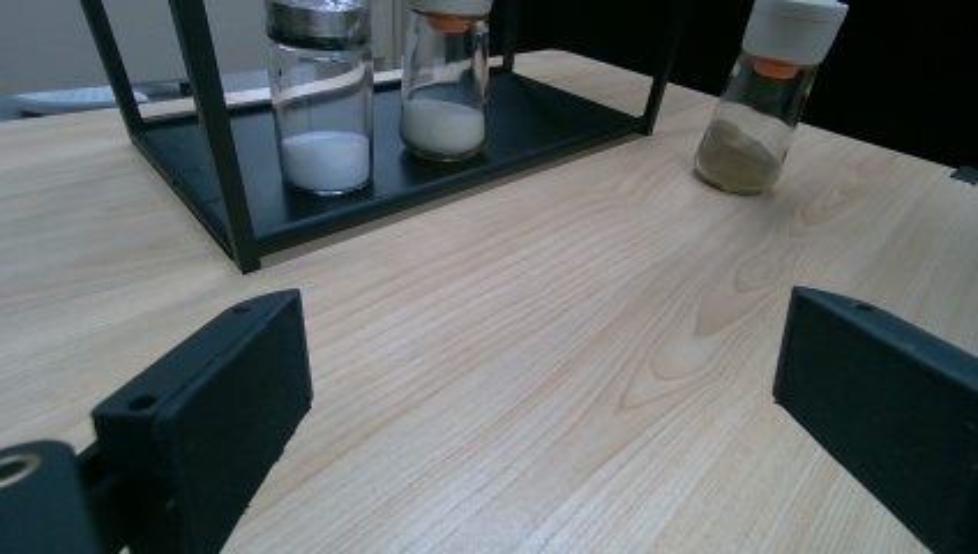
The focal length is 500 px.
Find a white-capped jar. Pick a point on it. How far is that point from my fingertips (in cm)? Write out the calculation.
Where the fingertips would meet: at (531, 311), depth ≈ 11.4 cm
White-capped jar: at (446, 79), depth ≈ 34.7 cm
Forward = object depth - fingertip depth = 34.7 - 11.4 = 23.3 cm
Right of the fingertips ≈ -3.9 cm
Down from the fingertips ≈ -14.5 cm
Straight-line distance = √(forward² + right² + down²) = √(23.3² + (-3.9)² + (-14.5)²) = 27.7 cm
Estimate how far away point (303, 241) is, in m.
0.29
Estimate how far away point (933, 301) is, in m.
0.30
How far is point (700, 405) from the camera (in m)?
0.21
